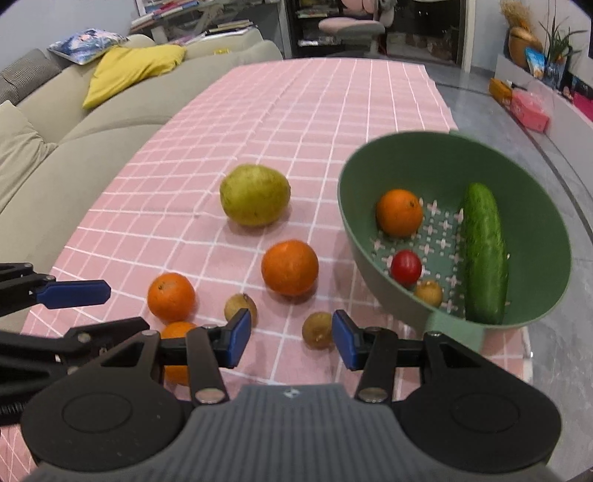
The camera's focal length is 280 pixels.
### What's the as-the-crow-flies distance from the floor at (481, 108) to the grey sofa at (74, 141) in m? Roughly is fine.
2.08

### What's the as-the-crow-flies distance from the pink chair at (351, 25) to the red tomato at (406, 266) in m? Roughly is fine.
1.93

### What's the as-the-crow-flies distance from the cucumber at (484, 251) to the small brown fruit at (428, 292) in m? Roughly is fine.
0.05

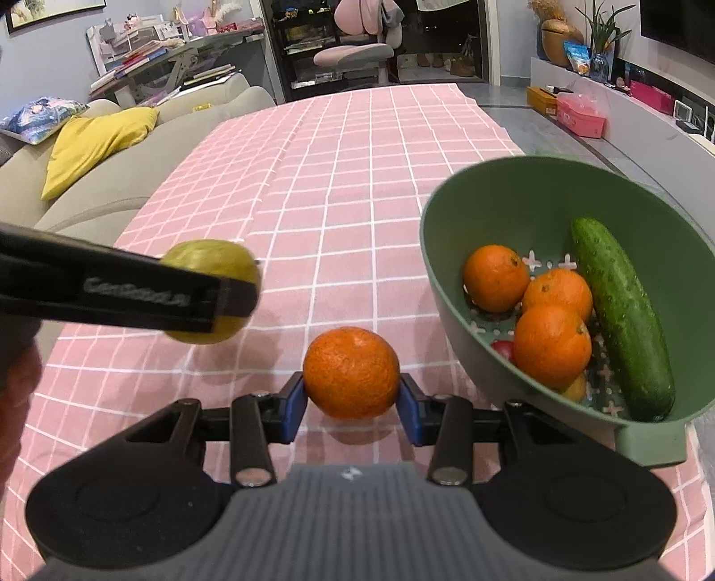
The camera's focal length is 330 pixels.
### What's the as-the-crow-flies distance from the yellow cushion at (90, 143) to the grey sofa at (116, 192) in m? Roughly is fine.
0.53

### What's the as-the-crow-flies distance from the single orange at (351, 373) to the point at (214, 207) in m? Roughly is fine.
0.35

### What's the as-the-crow-flies distance from the point at (121, 135) to the point at (549, 109) in m? Roughly is fine.
2.14

